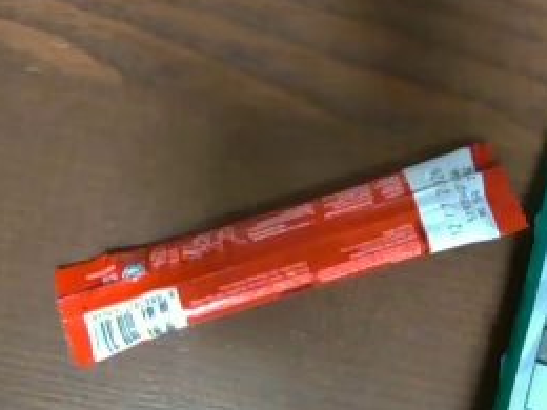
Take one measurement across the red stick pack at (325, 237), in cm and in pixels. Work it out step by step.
True span ≈ 15.7 cm
Endpoints: (63, 319), (507, 181)
Span in pixels = √((507 − 63)² + (319 − 181)²) = 465 px
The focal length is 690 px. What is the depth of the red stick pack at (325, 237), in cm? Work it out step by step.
Distance from the camera = focal length × true span ÷ span in pixels = 690 × 15.7 ÷ 465 = 23.3 cm
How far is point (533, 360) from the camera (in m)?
0.210
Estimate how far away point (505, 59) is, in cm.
24.5
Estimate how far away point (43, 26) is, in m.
0.243
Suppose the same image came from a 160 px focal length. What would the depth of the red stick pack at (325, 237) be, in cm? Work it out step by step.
Distance from the camera = focal length × true span ÷ span in pixels = 160 × 15.7 ÷ 465 = 5.4 cm
